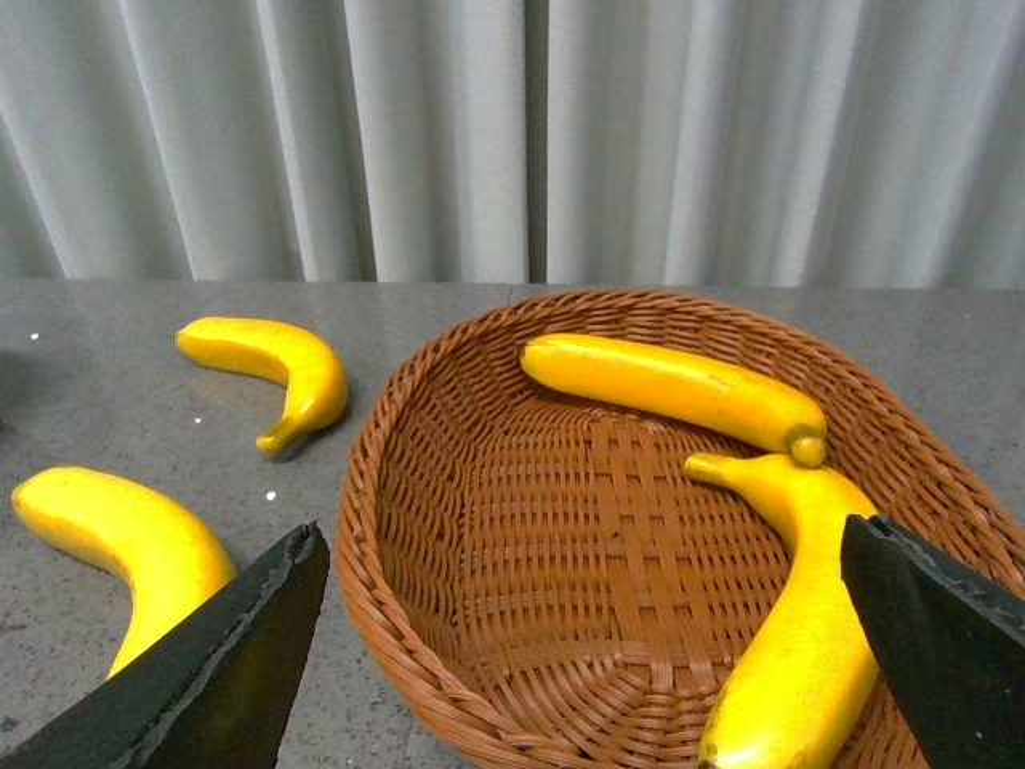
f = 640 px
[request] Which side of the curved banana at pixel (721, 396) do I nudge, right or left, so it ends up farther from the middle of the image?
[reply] Left.
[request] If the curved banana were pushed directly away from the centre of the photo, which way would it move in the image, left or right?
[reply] Right.
